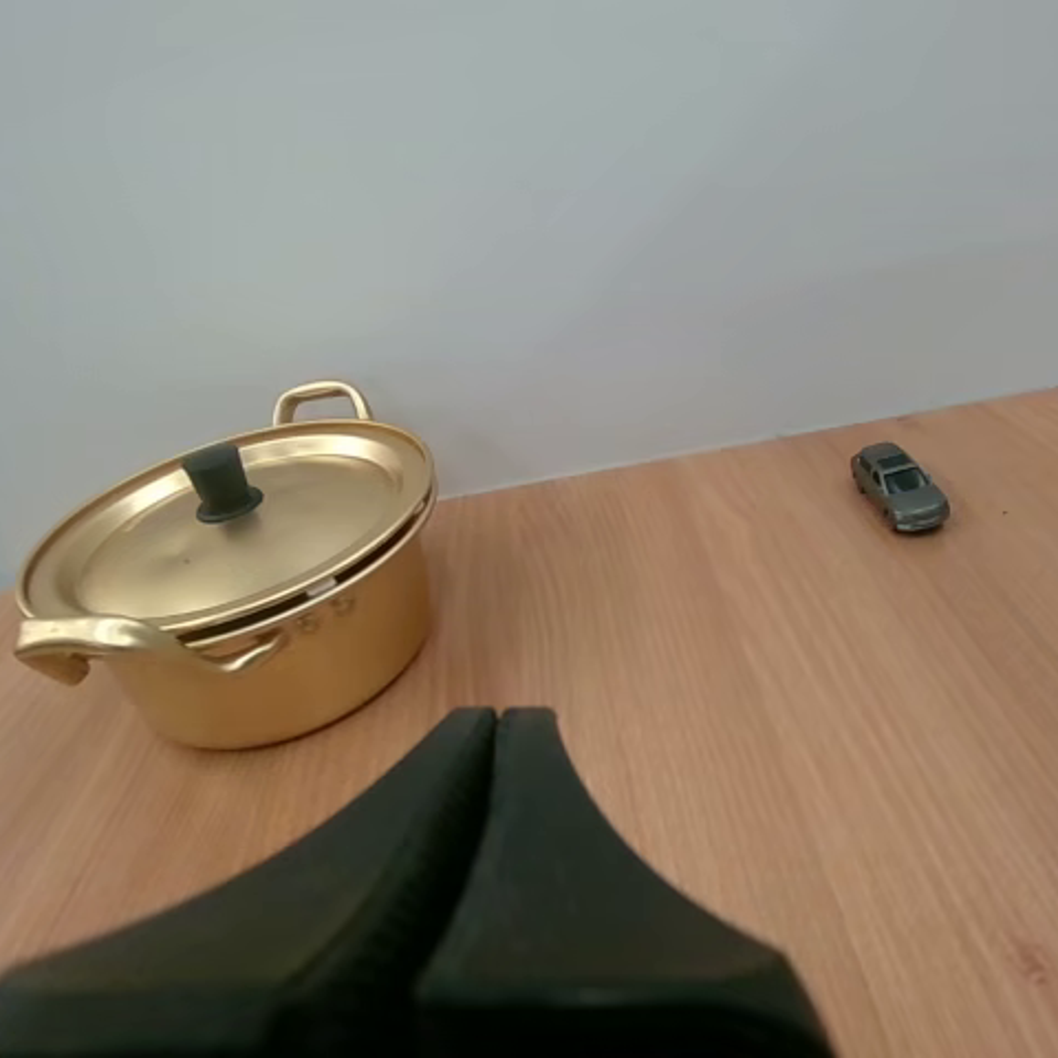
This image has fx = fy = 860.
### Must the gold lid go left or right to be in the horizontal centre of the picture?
right

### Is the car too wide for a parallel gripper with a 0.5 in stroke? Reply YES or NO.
YES

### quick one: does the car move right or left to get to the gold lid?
left

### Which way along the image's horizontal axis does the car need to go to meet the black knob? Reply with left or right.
left

